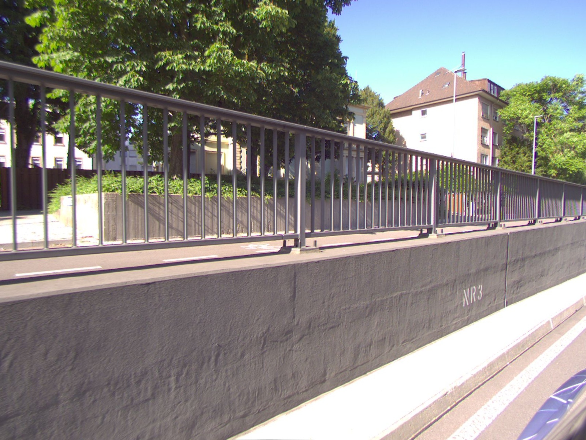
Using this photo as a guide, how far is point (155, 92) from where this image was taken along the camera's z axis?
207 centimetres

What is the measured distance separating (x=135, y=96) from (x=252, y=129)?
2.87 feet

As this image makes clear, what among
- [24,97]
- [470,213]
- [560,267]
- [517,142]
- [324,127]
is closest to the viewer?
[24,97]

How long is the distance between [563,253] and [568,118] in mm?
41443

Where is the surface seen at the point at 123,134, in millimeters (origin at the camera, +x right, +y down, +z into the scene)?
(-902, -438, 1873)

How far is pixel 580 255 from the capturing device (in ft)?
30.7

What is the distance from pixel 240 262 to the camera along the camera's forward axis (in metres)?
5.71

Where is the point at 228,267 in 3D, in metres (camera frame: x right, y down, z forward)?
(-0.98, 0.69, 5.44)

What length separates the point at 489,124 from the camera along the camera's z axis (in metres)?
42.2

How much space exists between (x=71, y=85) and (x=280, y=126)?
150 cm

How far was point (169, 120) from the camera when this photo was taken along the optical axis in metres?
2.21

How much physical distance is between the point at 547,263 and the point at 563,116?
47369mm

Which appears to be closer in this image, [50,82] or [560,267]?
[50,82]

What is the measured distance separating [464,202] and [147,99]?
464cm

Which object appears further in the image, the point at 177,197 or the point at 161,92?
the point at 177,197

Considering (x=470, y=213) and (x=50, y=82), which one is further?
(x=470, y=213)

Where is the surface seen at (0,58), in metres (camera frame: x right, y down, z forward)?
(-1.32, -0.70, 1.56)

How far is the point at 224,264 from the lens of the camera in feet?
18.3

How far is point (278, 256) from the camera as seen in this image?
650cm

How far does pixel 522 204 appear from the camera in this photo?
717 cm

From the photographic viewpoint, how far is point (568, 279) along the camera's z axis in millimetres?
8464

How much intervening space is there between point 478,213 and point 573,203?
21.7ft

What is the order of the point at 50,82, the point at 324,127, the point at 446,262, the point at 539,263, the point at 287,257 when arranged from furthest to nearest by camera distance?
the point at 539,263 → the point at 287,257 → the point at 446,262 → the point at 324,127 → the point at 50,82
